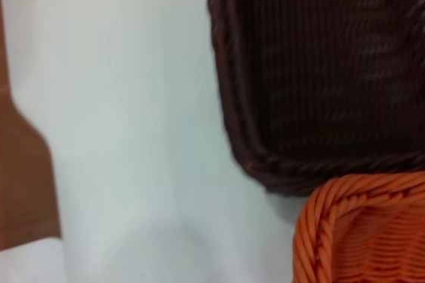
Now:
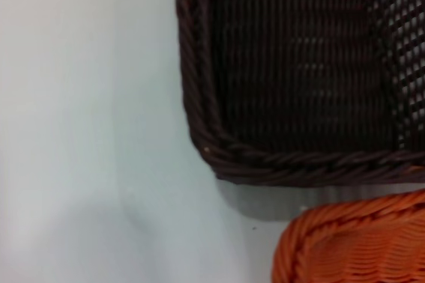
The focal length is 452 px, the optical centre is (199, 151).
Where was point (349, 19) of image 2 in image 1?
[384, 29]
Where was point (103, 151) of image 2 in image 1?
[161, 174]
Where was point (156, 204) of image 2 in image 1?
[211, 219]
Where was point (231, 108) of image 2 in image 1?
[274, 125]
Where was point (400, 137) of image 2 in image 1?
out of view
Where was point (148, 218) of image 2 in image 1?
[205, 232]
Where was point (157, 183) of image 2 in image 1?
[210, 200]
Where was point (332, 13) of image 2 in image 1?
[366, 26]
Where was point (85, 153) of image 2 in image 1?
[145, 176]
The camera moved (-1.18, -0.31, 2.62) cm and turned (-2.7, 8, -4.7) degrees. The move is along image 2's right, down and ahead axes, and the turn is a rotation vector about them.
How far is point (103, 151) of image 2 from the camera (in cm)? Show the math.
Same point in image 1: (161, 174)
Lens distortion: small
Corrected for the turn = (161, 174) rotated by (2.7, -8, 4.7) degrees = (95, 147)
Parallax in x = 95 - 103 = -8 px, too small to triangulate
Depth ~ 30.0 cm
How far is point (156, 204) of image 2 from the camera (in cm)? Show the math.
Same point in image 1: (211, 219)
Lens distortion: small
Corrected for the turn = (211, 219) rotated by (2.7, -8, 4.7) degrees = (143, 196)
Parallax in x = 143 - 156 = -13 px
Pixels from centre = 143 - 199 = -56 px
Depth = (focal length * move right - pixels from centre * move ahead) / parallax = (452 * (-1.18) - (-56) * 2.62) / (-13) = (-533.36 - (-146.72)) / (-13) = -386.64 / (-13) = 29.7 cm
